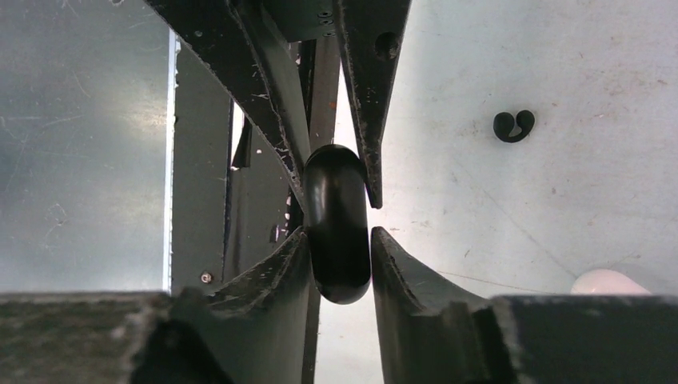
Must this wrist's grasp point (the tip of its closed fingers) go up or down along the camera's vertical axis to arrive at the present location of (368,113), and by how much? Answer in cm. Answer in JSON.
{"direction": "up", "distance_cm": 4.5}

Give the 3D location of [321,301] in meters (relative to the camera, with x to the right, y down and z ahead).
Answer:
(-0.018, 0.095, 0.302)

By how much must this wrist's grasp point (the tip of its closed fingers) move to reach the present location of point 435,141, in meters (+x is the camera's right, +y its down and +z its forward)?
(0.072, -0.057, 0.114)

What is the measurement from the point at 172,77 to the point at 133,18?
0.069m

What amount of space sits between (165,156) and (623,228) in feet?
1.234

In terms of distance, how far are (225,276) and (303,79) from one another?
0.191 metres

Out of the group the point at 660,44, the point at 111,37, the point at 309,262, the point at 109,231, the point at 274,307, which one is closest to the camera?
the point at 274,307

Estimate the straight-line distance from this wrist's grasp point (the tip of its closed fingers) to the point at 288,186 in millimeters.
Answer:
155

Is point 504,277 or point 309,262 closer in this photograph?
point 309,262

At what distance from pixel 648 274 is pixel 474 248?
0.114 metres

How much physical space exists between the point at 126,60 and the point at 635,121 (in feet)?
1.378

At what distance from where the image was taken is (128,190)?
339mm

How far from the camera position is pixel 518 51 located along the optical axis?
0.795ft

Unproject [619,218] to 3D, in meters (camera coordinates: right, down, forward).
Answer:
(0.192, 0.018, 0.236)

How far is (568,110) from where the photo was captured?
0.238m

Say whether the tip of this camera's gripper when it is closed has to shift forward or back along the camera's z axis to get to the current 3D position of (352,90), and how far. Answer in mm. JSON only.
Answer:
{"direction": "back", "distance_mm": 38}

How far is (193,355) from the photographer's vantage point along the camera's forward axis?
0.155 feet

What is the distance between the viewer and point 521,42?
24.1 cm

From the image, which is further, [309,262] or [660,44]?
[660,44]

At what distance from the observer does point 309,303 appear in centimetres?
31.0

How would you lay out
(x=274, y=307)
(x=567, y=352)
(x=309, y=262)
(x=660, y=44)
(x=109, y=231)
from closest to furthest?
(x=567, y=352) < (x=274, y=307) < (x=309, y=262) < (x=660, y=44) < (x=109, y=231)

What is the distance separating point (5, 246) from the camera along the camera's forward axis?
0.392m

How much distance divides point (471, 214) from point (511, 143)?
5.9 cm

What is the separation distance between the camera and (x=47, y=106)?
0.355m

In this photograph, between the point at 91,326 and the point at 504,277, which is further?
the point at 504,277

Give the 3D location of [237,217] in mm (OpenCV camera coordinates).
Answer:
(-95, 22, 311)

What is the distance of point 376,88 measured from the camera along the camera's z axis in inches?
4.37
